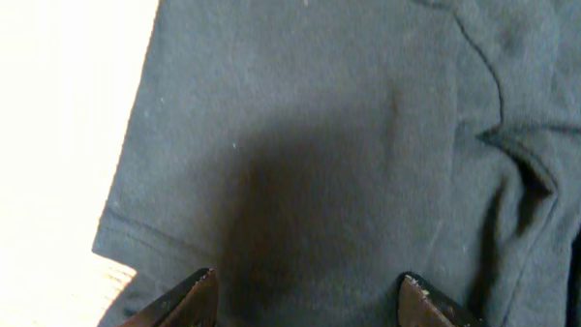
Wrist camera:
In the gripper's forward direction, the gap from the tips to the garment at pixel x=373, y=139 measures 2.3 cm.
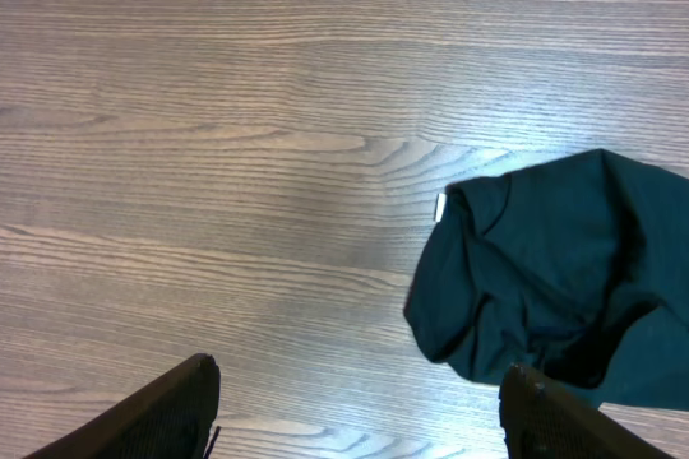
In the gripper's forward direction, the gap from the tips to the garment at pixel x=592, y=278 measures 23.3 cm.
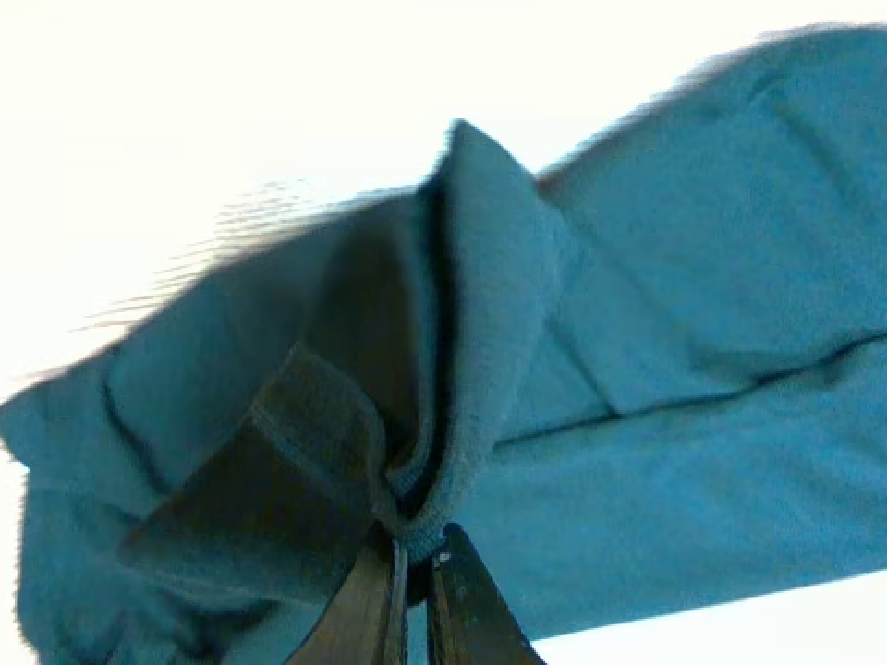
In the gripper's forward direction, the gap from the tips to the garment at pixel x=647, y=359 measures 22.0 cm.
